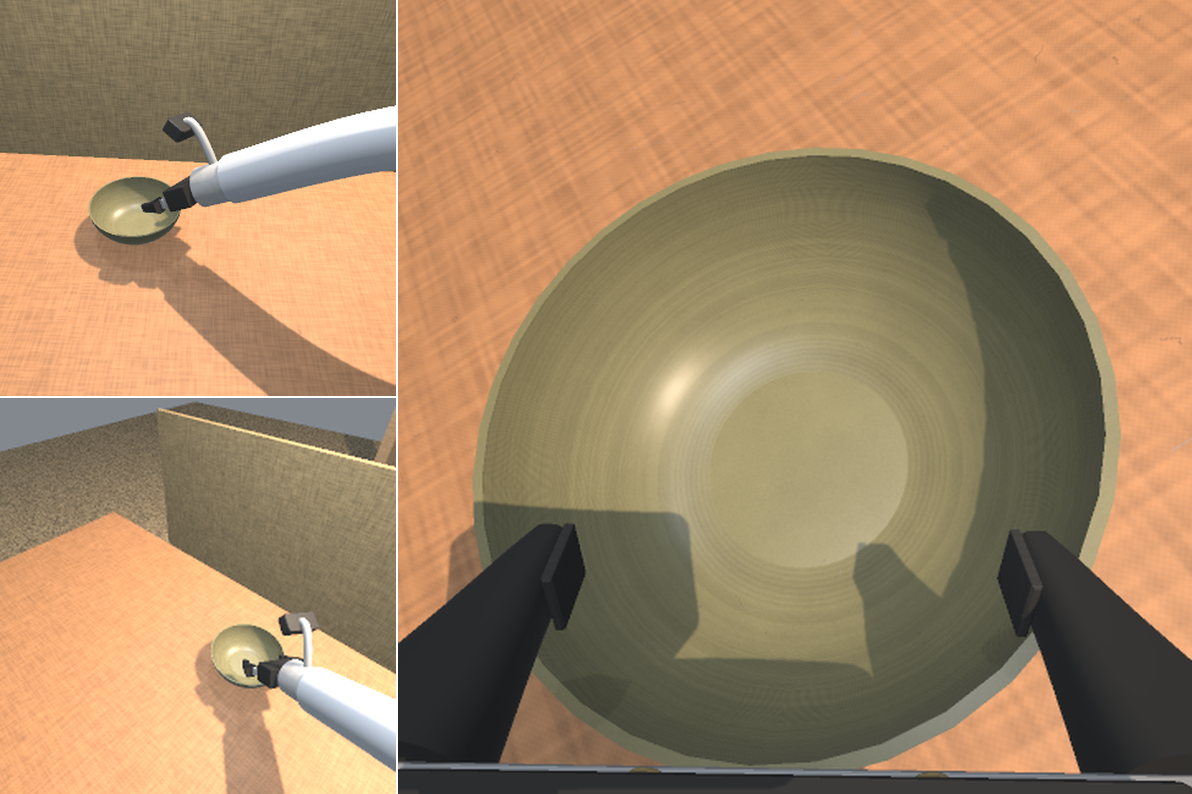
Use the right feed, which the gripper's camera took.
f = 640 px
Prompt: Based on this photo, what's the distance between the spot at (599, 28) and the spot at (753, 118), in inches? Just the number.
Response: 4.7

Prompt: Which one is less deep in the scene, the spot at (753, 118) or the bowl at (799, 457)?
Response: bowl at (799, 457)

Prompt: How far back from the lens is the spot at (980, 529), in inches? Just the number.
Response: 7.0

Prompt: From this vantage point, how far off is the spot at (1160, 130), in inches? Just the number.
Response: 9.1

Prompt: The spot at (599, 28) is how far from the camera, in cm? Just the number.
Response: 33.2

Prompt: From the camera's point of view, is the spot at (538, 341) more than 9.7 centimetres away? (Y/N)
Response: Y

